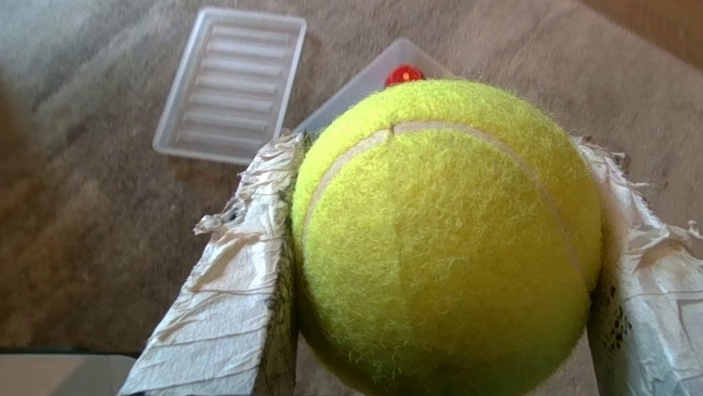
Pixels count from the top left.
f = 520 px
**Estimate how far from the lens pixel (x=653, y=4) is. Answer in centimetres. Leave out the unit.**
83.0

**how far apart pixel (x=39, y=4) and pixel (x=653, y=4)
Answer in centimetres. Leave out the unit.**
105.1

**Judge whether pixel (x=105, y=213) lies more than 110 cm away from the camera. Reply YES or NO.**
NO

**Check if pixel (x=4, y=262) is closer to camera than pixel (x=39, y=4). Reply YES or NO.**
YES

**depth of pixel (x=39, y=42)
Answer in centimetres. Leave out the unit.**
88.2

**Distance of pixel (x=481, y=73) from the lens, in centimetres? Leave out the unit.**
80.4

**Camera-to-pixel (x=446, y=54) range, in centimetres? Leave out the unit.**
81.9

